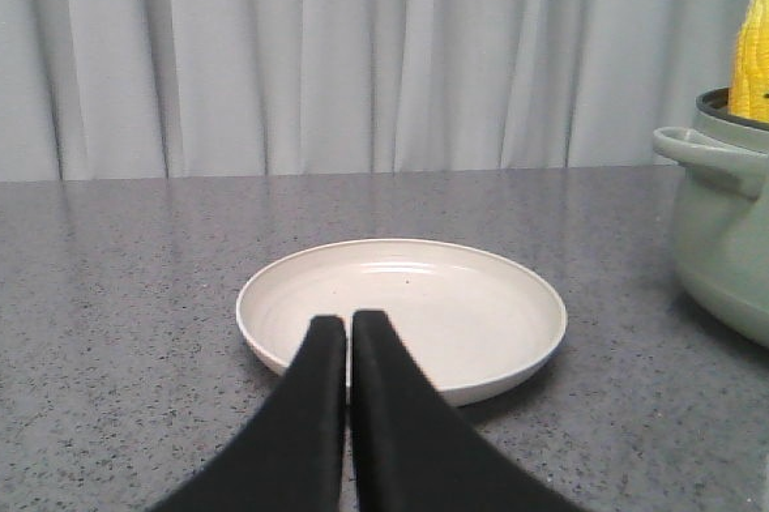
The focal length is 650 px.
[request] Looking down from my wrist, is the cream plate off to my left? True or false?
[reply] False.
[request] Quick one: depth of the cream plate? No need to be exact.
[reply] Roughly 42 cm.
